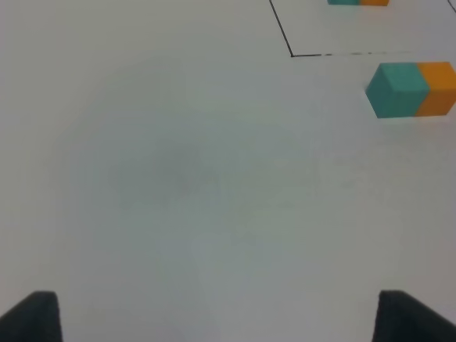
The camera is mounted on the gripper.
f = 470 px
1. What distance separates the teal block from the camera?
About 468 millimetres
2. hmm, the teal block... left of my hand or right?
Right
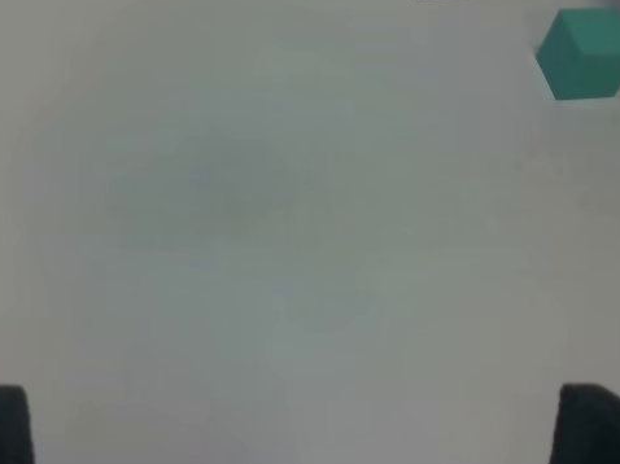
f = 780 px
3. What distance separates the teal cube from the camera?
About 468 millimetres
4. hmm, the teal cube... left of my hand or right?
Right
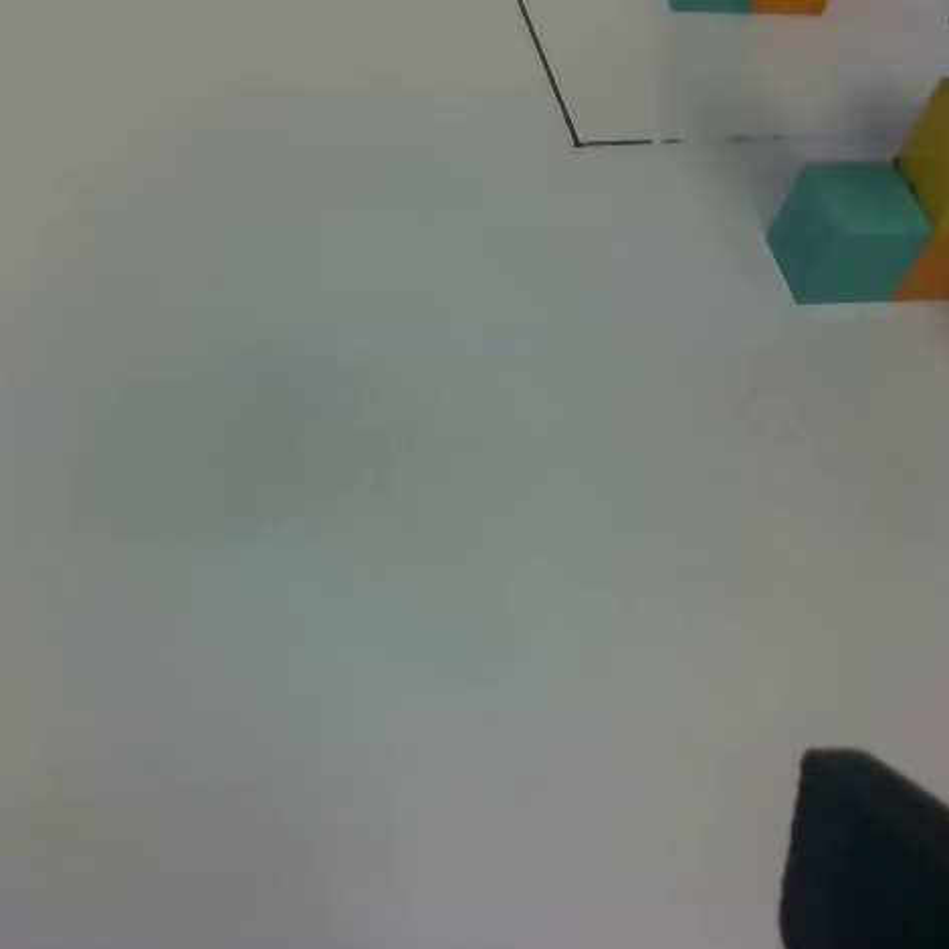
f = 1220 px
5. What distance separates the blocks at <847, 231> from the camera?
About 468 millimetres
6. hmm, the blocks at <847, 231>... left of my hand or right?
Right
